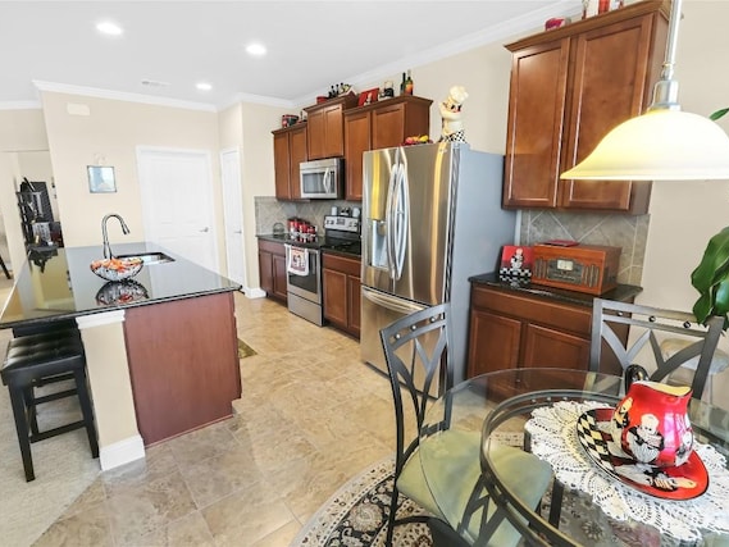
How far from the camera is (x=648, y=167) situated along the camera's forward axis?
821 millimetres

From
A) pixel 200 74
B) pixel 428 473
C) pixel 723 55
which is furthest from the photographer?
pixel 200 74

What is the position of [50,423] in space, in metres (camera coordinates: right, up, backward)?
(-2.09, -1.00, -2.60)

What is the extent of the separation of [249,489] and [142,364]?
910mm

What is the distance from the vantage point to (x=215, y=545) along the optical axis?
1656 mm

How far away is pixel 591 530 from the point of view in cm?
99

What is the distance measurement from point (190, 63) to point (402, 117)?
2.22 meters

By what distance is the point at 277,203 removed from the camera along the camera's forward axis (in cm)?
560

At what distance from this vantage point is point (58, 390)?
305cm

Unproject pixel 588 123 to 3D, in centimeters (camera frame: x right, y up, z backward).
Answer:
(133, 89, -221)

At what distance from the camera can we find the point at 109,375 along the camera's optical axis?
2.07m

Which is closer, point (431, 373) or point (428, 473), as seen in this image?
point (428, 473)

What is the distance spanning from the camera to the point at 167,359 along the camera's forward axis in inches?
88.8

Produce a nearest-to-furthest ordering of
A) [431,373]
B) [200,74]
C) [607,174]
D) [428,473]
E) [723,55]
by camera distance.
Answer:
[607,174] < [428,473] < [431,373] < [723,55] < [200,74]

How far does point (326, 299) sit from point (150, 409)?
2.18m

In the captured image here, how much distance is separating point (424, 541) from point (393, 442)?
2.24 ft

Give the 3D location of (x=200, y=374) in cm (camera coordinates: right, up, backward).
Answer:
(-102, -63, -240)

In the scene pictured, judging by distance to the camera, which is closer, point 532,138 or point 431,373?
point 431,373

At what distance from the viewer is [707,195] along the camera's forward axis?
6.76 feet

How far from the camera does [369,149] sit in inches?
148

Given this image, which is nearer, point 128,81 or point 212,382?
point 212,382

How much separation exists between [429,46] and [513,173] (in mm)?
1550

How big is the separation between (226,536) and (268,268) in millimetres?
3891
